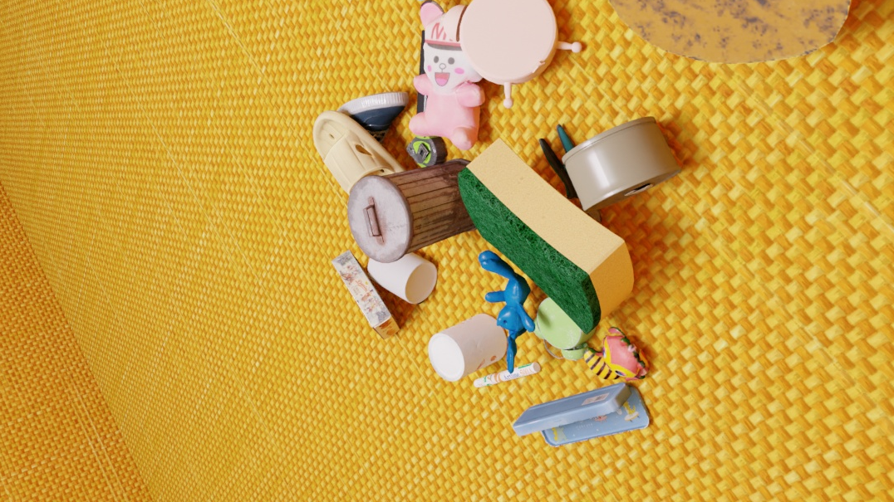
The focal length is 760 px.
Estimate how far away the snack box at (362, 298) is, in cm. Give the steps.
Edge pixels: (340, 254), (391, 336)
Physical span ≈ 17.5 cm
Apparent span = √((391 - 340)² + (336 - 254)²) = 97 px
Distance from the camera = focal length · physical span / apparent span = 760 · 17.5 / 97 = 137.1 cm
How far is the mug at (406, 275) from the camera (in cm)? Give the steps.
Edge pixels: (368, 259), (431, 293)
Physical span ≈ 12.5 cm
Apparent span = √((431 - 368)² + (293 - 259)²) = 72 px
Distance from the camera = focal length · physical span / apparent span = 760 · 12.5 / 72 = 131.9 cm
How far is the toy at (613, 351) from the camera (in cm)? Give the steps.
Edge pixels: (604, 336), (644, 377)
Physical span ≈ 8.0 cm
Apparent span = √((644 - 604)² + (377 - 336)²) = 57 px
Distance from the camera = focal length · physical span / apparent span = 760 · 8.0 / 57 = 106.7 cm
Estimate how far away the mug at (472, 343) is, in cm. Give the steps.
Edge pixels: (432, 365), (504, 330)
Physical span ≈ 13.0 cm
Apparent span = √((504 - 432)² + (365 - 330)²) = 80 px
Distance from the camera = focal length · physical span / apparent span = 760 · 13.0 / 80 = 123.5 cm
